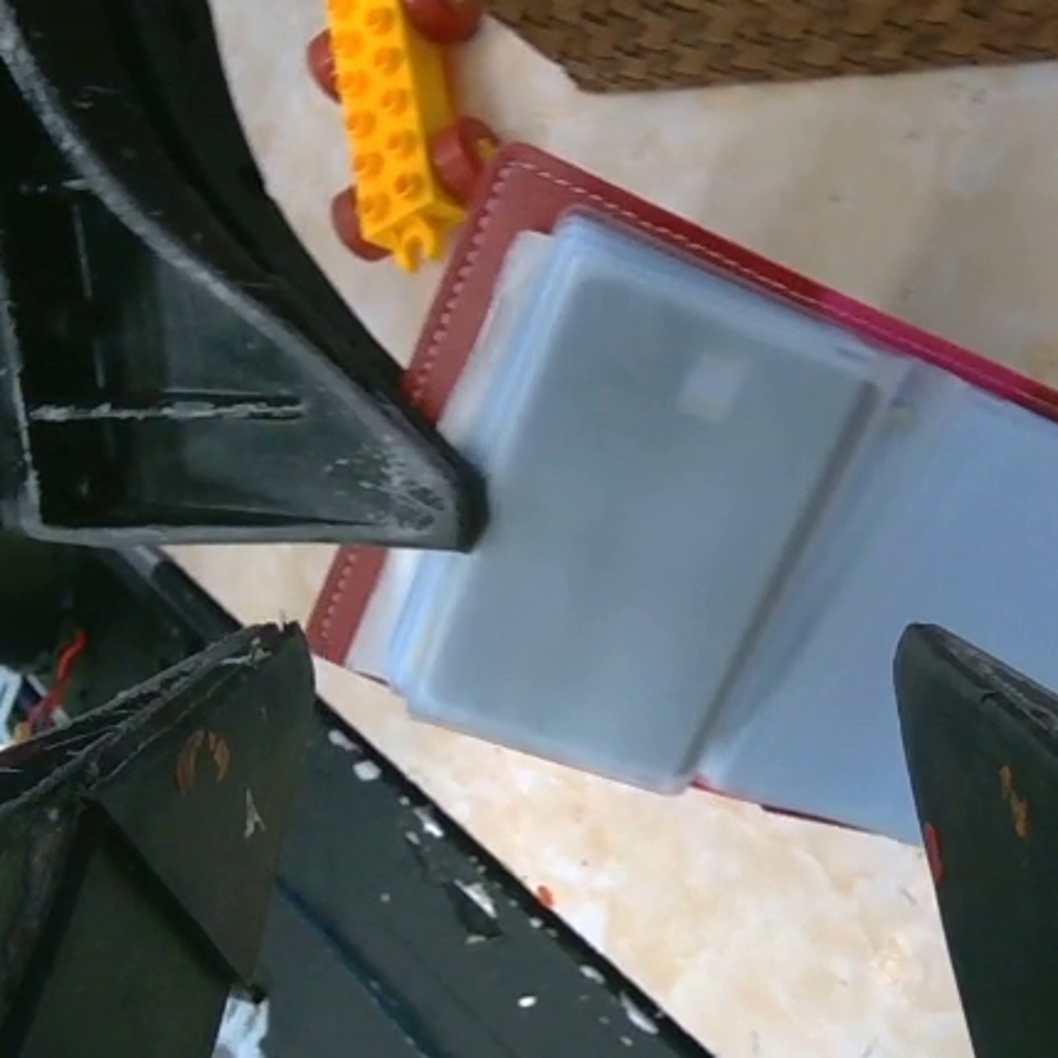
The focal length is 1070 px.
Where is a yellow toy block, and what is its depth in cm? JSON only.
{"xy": [393, 60], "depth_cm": 35.4}
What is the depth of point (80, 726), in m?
0.104
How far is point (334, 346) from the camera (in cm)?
18.4
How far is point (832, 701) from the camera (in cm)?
19.8
